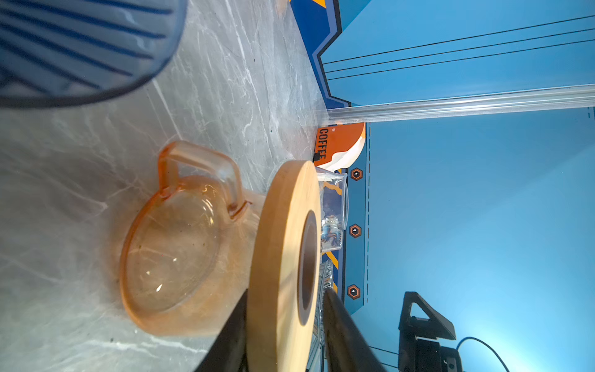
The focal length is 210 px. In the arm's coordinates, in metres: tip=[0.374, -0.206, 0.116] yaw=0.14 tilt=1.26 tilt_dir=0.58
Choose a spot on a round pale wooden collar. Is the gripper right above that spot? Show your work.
Round pale wooden collar: pixel (279, 321)
Where the gripper would land: (132, 270)
Error right in the picture ≈ -0.022 m (measured in the arm's xy plane; from this camera angle, the point appears right of the landing spot)
Error up in the picture ≈ 0.007 m (measured in the arm's xy plane; from this camera angle, the point appears below the landing spot)
Picture right, in the arm's axes = (cos(yaw), sin(yaw)) = (cos(0.14), sin(0.14)) = (0.990, 0.140)
Picture up, in the arm's axes = (-sin(yaw), cos(yaw)) = (-0.140, 0.990)
Move = error right × picture right + error up × picture up = -0.022 × (0.990, 0.140) + 0.007 × (-0.140, 0.990) = (-0.023, 0.004) m
Goal = tip + move = (0.374, -0.206) + (-0.023, 0.004) = (0.351, -0.202) m
Length of the move = √((-0.023)² + 0.004²) = 0.023 m
Lined up (within 0.02 m)? 0.023 ≥ 0.02, so no
